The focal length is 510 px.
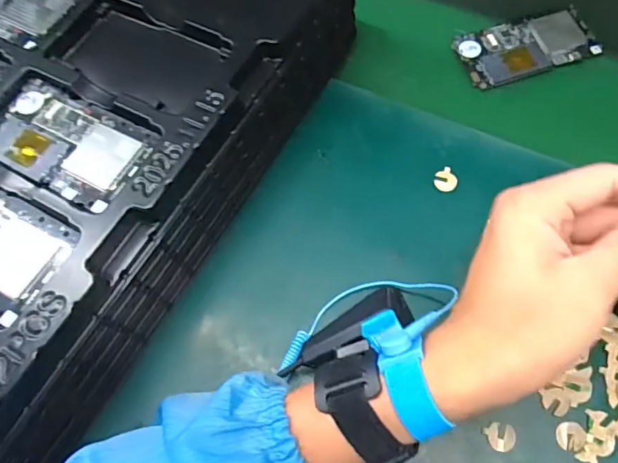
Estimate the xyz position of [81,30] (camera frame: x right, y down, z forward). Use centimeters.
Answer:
(-17.8, -15.8, 42.3)

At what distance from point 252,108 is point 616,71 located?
339 millimetres

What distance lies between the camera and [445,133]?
42.3 cm

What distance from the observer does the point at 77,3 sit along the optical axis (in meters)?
0.429

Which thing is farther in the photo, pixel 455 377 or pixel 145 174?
pixel 145 174

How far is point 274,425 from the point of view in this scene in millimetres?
263

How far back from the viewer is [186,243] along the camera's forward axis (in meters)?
0.379

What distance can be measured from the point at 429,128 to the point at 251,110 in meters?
0.152

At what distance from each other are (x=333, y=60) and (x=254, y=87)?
0.359 feet

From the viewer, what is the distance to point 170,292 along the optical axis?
38.6cm

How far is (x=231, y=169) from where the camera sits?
1.283 ft

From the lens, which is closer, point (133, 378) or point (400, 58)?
point (133, 378)

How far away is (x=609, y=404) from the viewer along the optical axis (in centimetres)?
31.5

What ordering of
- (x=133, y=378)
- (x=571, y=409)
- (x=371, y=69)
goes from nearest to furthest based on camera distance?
(x=571, y=409) → (x=133, y=378) → (x=371, y=69)

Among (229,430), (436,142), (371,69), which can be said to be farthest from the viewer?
(371,69)

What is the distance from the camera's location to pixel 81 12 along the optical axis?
426 mm

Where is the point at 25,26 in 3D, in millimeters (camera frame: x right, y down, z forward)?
(-223, -162, 429)

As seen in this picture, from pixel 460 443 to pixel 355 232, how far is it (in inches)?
6.66

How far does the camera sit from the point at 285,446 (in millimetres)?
258

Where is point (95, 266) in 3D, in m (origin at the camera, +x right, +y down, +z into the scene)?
(-0.130, 0.022, 0.325)

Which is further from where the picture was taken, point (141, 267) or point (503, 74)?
point (503, 74)

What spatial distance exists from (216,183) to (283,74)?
0.321 feet

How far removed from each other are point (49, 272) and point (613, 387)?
0.366 metres
